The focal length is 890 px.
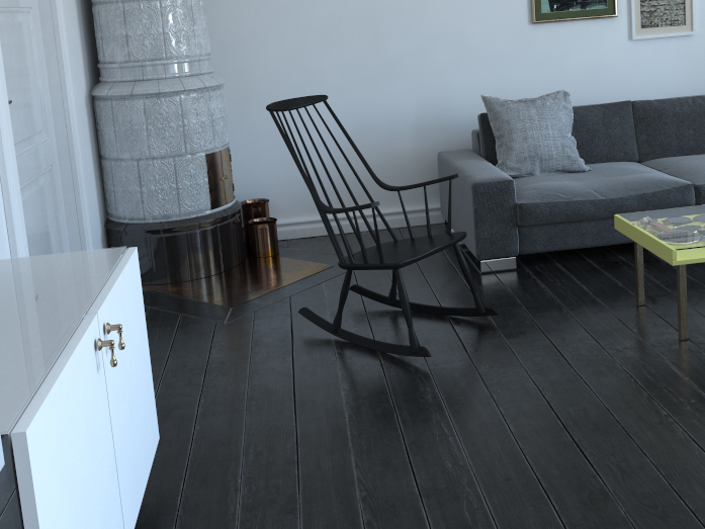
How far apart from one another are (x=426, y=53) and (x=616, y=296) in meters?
2.09

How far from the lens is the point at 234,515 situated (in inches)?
105

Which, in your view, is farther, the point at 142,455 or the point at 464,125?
the point at 464,125

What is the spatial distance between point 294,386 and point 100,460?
145cm

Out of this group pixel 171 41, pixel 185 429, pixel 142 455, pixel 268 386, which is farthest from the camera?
pixel 171 41

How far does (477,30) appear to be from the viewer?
17.6ft

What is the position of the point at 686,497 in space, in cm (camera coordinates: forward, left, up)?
(251, -92, -64)

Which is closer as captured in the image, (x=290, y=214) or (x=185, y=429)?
(x=185, y=429)

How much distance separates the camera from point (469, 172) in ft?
15.3

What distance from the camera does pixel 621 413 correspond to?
3.01 metres

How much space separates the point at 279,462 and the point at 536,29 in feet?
11.4

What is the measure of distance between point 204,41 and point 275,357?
1976 millimetres

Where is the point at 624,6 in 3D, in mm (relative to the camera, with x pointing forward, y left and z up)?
(5387, -1722, 1621)

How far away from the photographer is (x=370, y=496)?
8.83 feet

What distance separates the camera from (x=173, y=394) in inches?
138

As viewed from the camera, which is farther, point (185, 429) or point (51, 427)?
point (185, 429)

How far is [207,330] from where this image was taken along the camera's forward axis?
13.6 feet

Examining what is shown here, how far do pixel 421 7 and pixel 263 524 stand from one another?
11.7ft

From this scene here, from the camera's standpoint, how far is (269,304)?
4427mm

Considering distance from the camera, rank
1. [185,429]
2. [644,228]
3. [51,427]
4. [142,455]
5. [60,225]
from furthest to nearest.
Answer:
[644,228], [60,225], [185,429], [142,455], [51,427]

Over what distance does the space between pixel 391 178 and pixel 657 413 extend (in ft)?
9.48

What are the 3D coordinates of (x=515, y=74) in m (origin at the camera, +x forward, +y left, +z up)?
(5.45, -1.02, 1.19)

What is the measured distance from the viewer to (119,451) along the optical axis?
91.3 inches
